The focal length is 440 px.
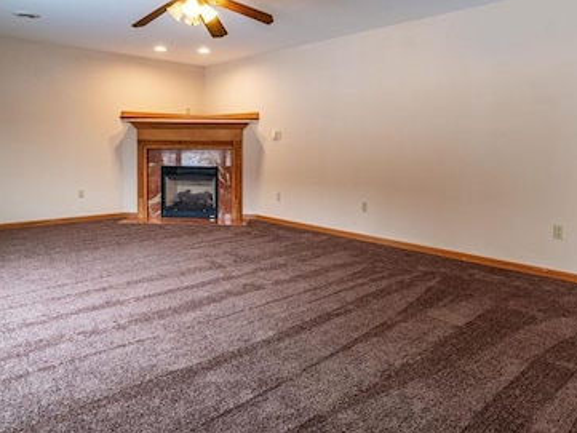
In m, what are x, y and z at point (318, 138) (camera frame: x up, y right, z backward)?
(1.01, 0.38, -5.52)

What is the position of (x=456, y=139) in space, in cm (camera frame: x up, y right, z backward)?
(76, 163, -426)

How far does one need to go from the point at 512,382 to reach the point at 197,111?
239 inches

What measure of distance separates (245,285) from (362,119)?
101 inches

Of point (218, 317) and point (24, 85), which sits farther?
point (24, 85)

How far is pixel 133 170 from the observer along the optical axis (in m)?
6.31

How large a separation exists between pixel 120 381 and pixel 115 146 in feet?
15.7

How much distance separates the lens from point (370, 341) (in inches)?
100

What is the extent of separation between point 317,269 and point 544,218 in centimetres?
198

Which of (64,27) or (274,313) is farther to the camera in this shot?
(64,27)

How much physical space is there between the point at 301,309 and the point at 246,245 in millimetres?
1891

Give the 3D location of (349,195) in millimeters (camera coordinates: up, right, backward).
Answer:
(268, 718, -5262)

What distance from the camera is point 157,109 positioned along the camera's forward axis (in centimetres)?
656

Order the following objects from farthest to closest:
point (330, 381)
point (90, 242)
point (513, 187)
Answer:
point (90, 242), point (513, 187), point (330, 381)

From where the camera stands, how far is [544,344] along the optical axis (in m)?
2.57

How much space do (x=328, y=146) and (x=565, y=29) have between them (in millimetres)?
2680

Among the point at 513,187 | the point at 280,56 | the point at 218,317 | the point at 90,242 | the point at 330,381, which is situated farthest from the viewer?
the point at 280,56

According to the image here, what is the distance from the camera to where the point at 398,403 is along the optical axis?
1.99 meters

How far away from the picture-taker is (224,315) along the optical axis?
2872mm

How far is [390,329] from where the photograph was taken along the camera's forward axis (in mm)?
2700

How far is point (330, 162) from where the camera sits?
542cm

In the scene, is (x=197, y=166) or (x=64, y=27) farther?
(x=197, y=166)

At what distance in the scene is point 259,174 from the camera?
6356mm
